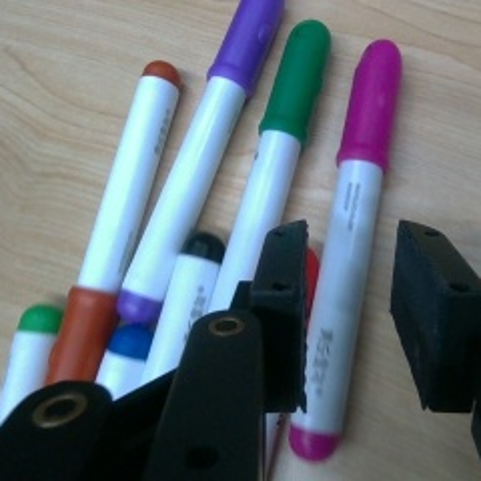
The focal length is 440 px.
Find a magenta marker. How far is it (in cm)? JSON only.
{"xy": [355, 215], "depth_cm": 13.4}
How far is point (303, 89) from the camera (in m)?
0.150
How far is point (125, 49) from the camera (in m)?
0.186
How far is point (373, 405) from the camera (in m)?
0.133
